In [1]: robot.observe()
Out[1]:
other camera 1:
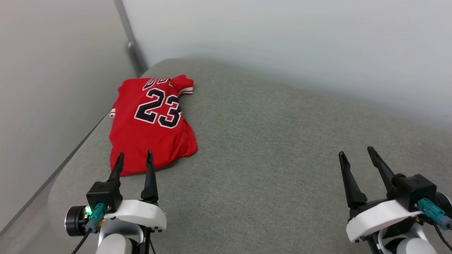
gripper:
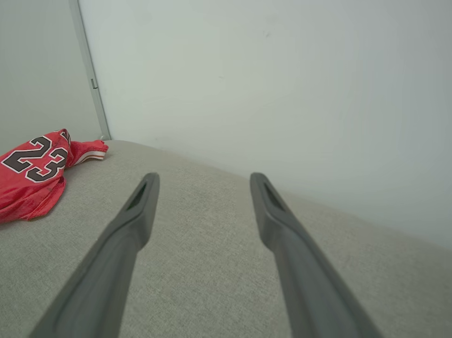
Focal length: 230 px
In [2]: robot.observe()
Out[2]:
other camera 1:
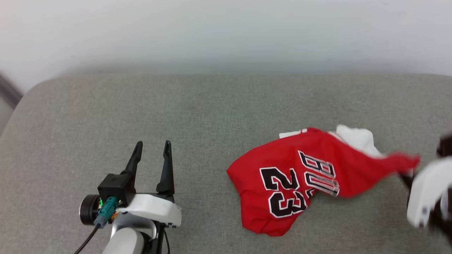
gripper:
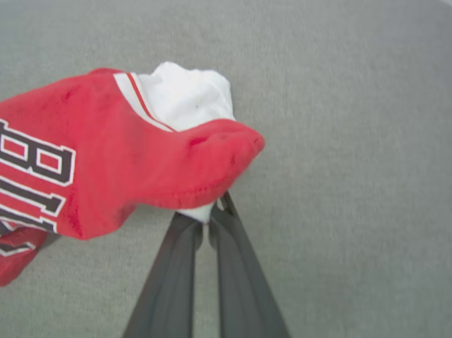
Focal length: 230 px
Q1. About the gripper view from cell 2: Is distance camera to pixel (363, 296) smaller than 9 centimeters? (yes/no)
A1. No

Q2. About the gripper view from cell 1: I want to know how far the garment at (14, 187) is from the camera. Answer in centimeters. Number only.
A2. 32.7

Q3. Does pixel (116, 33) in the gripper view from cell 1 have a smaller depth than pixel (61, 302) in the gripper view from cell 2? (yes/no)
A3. No

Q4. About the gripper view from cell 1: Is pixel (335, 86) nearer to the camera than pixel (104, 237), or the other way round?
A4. pixel (104, 237)

